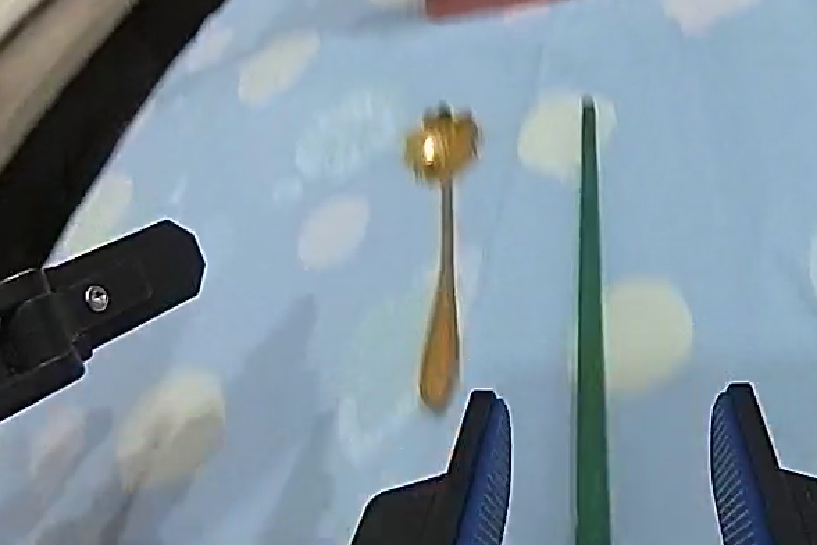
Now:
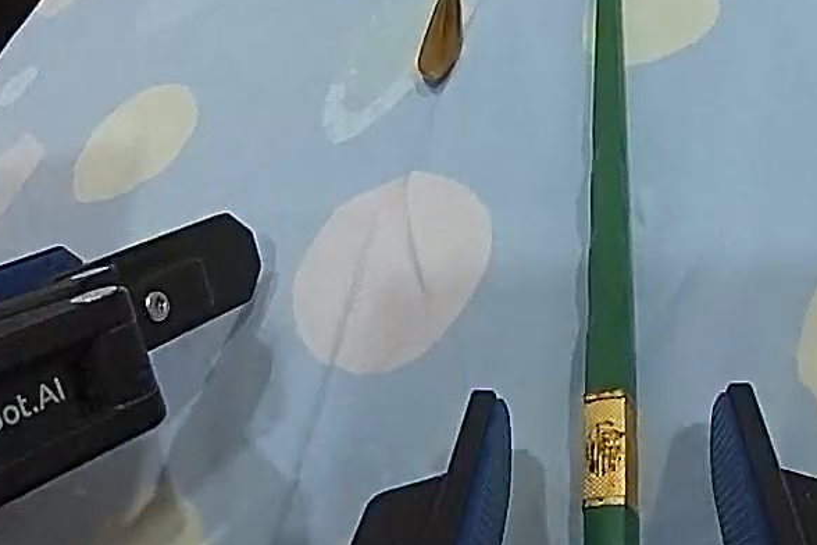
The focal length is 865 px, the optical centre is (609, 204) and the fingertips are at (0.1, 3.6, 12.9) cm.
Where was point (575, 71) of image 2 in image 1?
[561, 399]
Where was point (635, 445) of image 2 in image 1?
out of view
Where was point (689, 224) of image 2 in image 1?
out of view
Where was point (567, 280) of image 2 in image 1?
out of view
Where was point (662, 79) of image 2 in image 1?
[640, 412]
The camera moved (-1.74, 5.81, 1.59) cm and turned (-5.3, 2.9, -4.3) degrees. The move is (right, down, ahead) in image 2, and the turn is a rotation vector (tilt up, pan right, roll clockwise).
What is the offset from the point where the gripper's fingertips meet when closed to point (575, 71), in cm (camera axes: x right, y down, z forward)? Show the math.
Same point in image 1: (561, 399)
Lens distortion: small
With the camera's turn undone = (561, 399) rotated by (5.3, -2.9, 4.3) degrees = (507, 311)
Parallax in y = 311 − 71 = 240 px
Pixels from centre = 311 − 204 = 107 px
Depth = (focal length × move down − pixels from centre × move ahead) / parallax = (865 × 5.81 − 107 × 1.59) / 240 = (5025.65 − 170.13) / 240 = 4855.52 / 240 = 20.2 cm
Right of the camera = (x − centre x) × depth / focal length = (575 − 609) × 20.2 / 865 = -0.8 cm
Down from the camera = (y − centre y) × depth / focal length = (71 − 204) × 20.2 / 865 = -3.1 cm
Offset = (right, down, depth) − fingertips = (-0.8, -3.1, 20.2) − (0.1, 3.6, 12.9) = (-0.9, -6.7, 7.3) cm
If I closed now, would that point be between the fingertips? no
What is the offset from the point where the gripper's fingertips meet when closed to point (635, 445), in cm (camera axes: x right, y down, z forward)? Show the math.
Same point in image 1: out of view, so can't triangulate
Depth ≈ 13.1 cm
Right of the camera = (x − centre x) × depth / focal length = (635 − 609) × 13.1 / 865 = 0.4 cm
Down from the camera = (y − centre y) × depth / focal length = (445 − 204) × 13.1 / 865 = 3.6 cm
Offset = (right, down, depth) − fingertips = (0.4, 3.6, 13.1) − (0.1, 3.6, 12.9) = (0.3, 0.0, 0.2) cm
If I closed now, would that point be between the fingertips? yes
